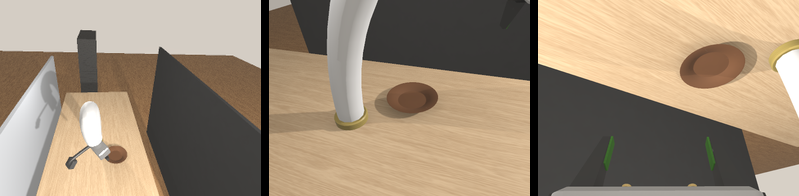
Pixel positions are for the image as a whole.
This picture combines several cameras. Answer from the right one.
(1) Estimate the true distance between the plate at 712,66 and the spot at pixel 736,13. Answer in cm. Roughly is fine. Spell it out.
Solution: fourteen centimetres
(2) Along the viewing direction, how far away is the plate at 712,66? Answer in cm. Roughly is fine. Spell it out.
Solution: forty-six centimetres
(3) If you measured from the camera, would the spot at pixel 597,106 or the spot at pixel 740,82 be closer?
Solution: the spot at pixel 740,82
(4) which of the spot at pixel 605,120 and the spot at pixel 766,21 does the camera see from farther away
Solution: the spot at pixel 605,120
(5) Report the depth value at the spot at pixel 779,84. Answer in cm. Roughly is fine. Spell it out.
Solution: fifty-five centimetres
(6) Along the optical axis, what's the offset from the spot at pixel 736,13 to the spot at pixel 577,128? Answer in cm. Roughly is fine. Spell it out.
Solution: thirty-six centimetres
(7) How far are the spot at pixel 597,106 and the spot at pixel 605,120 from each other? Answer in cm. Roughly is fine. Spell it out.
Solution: seven centimetres
